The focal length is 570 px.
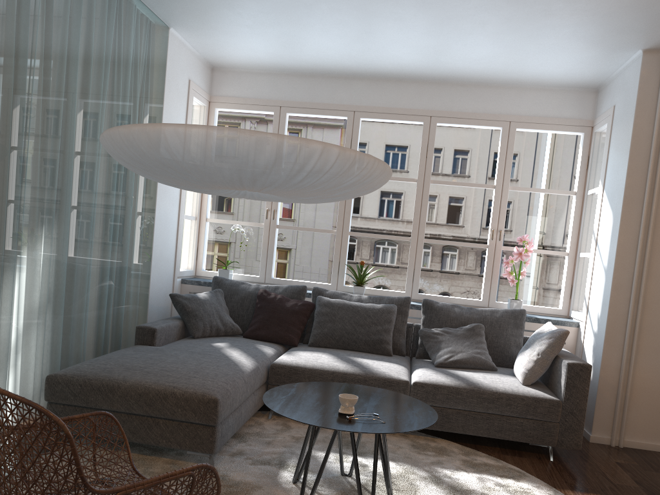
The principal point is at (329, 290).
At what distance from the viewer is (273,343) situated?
4.47 m

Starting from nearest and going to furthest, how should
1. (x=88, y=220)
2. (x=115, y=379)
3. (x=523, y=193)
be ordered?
1. (x=115, y=379)
2. (x=88, y=220)
3. (x=523, y=193)

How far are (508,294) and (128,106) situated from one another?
54.7m

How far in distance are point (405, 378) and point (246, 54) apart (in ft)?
10.1

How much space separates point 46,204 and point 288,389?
170 centimetres

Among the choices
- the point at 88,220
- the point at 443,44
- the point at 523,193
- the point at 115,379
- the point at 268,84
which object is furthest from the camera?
the point at 523,193

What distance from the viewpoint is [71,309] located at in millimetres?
3525

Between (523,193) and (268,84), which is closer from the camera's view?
(268,84)

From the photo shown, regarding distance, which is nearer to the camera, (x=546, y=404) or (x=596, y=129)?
(x=546, y=404)

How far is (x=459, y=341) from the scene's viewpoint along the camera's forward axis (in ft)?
14.1

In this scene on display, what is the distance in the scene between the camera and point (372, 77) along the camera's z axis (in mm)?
5131

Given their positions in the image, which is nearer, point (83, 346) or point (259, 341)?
point (83, 346)

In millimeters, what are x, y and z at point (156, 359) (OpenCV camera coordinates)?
(-1049, 418, 3455)

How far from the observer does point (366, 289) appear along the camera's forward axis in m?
5.26

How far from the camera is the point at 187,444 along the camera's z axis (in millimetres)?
2936

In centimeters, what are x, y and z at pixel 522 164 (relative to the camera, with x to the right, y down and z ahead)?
(1861, -1216, 5513)

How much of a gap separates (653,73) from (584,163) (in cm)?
107

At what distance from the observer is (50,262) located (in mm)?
3266

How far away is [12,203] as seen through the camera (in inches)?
114

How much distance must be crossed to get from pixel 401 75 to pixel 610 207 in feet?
6.84

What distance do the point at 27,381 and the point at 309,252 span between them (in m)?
59.0

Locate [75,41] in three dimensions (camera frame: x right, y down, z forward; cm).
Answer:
(-146, -143, 328)

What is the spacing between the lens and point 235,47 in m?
4.71
